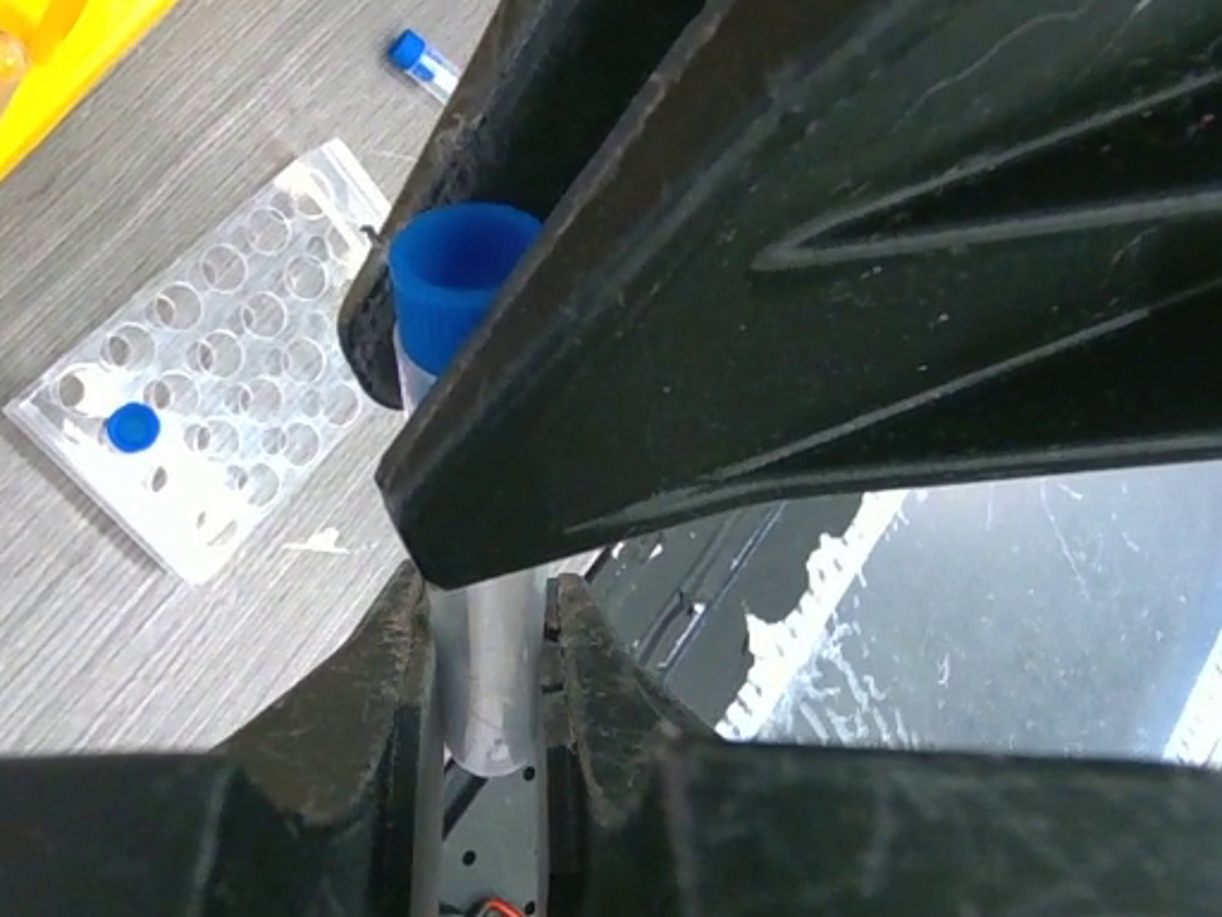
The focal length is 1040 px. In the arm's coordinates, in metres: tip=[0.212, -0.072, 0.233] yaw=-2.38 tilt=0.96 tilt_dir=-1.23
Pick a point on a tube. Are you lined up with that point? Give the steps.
Tube: pixel (488, 660)
Going straight down, the gripper lands at: (162, 505)
Offset right in the image: about -0.018 m (measured in the arm's xy plane; from this camera angle, the point appears right of the landing spot)
Offset up in the image: about -0.003 m
Image right, in the arm's axes = (cos(yaw), sin(yaw)) = (cos(-2.38), sin(-2.38)) = (-0.724, -0.690)
Image up, in the arm's axes = (-sin(yaw), cos(yaw)) = (0.690, -0.724)
Move = offset right * image right + offset up * image up = -0.018 * (-0.724, -0.690) + (-0.003) * (0.690, -0.724) = (0.011, 0.015) m
Goal = tip + move = (0.212, -0.072) + (0.011, 0.015) = (0.223, -0.057) m
Distance to move = sqrt(0.011^2 + 0.015^2) = 0.019 m
Lined up (within 0.02 m)? 0.019 < 0.02, so yes
